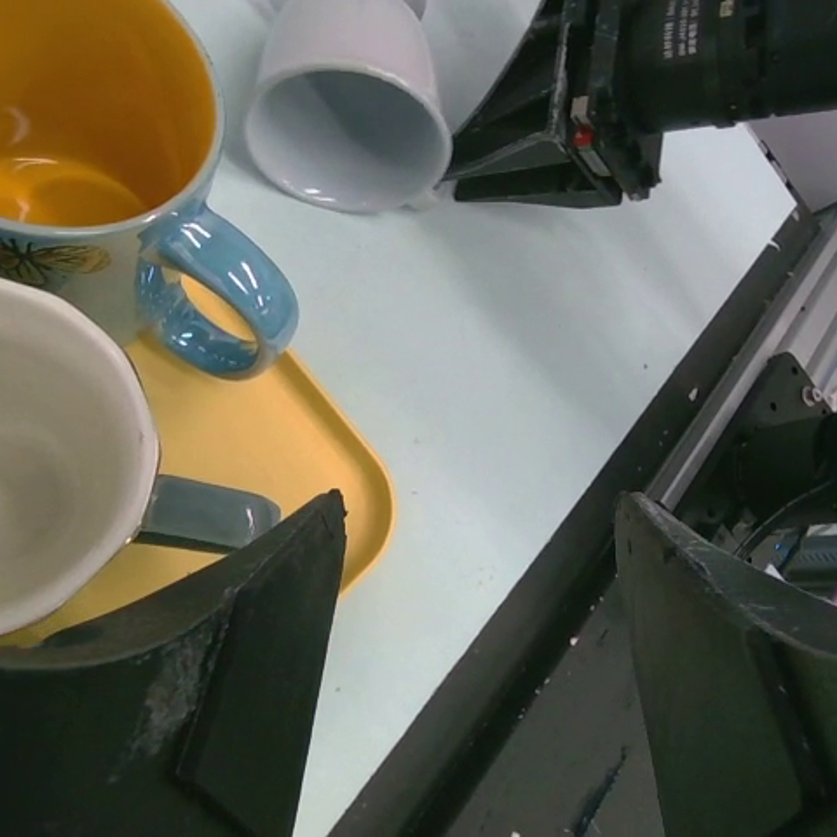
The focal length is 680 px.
Question: Would the gripper still be short of the mug @ <74, 114> after advancing 8 cm in the direction it points?
Answer: yep

Question: How long is a straight line from the fingertips to the handle @ <194, 515> (centimetres)?
Answer: 7.6 cm

Question: For alignment with the mug @ <74, 114>, would you move the gripper left or right?
Answer: left

